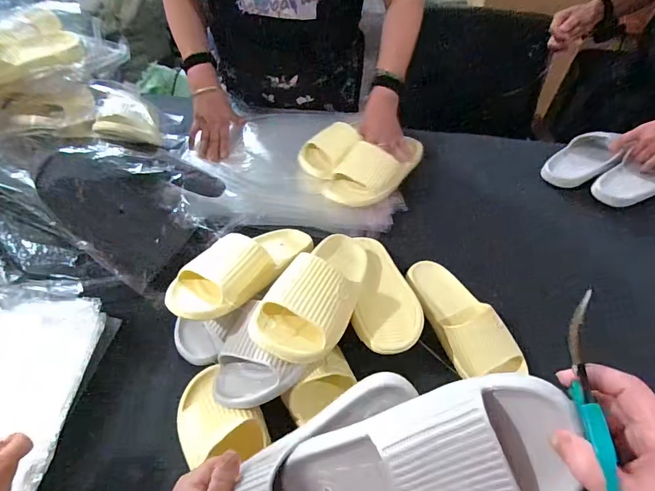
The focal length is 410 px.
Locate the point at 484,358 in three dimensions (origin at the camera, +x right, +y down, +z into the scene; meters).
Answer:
(0.227, 0.163, 0.593)

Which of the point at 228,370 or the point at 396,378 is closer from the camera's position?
the point at 396,378

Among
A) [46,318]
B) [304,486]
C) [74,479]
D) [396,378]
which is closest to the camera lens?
[304,486]

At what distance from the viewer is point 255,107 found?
0.986 meters

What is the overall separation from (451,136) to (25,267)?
0.901m

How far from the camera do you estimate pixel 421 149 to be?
0.864m

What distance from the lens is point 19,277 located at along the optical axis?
0.648 meters

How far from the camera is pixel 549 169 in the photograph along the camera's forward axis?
924 mm

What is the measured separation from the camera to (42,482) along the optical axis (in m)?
0.466

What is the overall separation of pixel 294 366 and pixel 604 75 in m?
1.198

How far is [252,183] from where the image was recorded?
787 millimetres

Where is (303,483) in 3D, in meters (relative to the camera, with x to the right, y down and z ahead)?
(-0.023, 0.228, 0.390)

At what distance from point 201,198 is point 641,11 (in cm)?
117.5

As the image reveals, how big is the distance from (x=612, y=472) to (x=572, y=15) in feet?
3.649

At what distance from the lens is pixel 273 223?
73.4 centimetres

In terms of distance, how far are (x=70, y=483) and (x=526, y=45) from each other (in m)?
1.414

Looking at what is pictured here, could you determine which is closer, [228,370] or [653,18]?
[228,370]

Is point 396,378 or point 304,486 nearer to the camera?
point 304,486

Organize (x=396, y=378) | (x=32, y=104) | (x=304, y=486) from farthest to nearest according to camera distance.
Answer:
(x=32, y=104) > (x=396, y=378) > (x=304, y=486)

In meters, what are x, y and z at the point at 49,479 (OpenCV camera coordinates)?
(-0.324, 0.273, 0.472)

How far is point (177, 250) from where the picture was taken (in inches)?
26.02

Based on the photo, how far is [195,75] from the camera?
2.738 feet

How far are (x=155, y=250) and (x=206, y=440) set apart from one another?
299 mm
